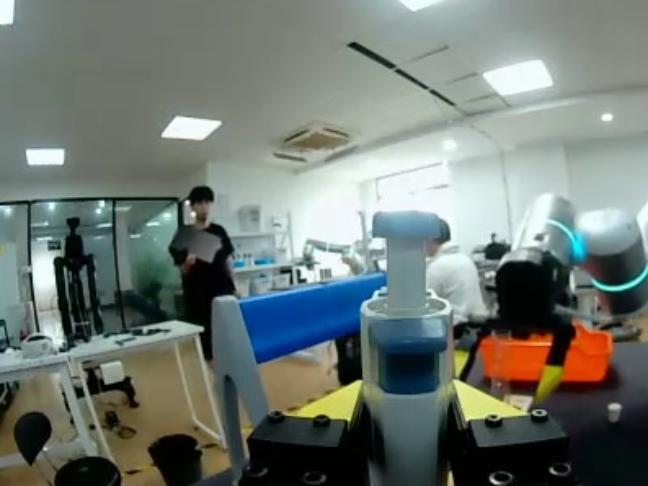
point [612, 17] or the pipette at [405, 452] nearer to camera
The pipette at [405, 452]
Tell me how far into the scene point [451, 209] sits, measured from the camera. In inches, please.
Approx. 209.6 inches
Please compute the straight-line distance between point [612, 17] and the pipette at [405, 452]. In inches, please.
Approx. 118.1 inches
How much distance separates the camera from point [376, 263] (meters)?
Approx. 2.571 meters
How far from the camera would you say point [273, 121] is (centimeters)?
Approx. 385.2 centimeters
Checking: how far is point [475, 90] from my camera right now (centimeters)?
Approx. 314.8 centimeters
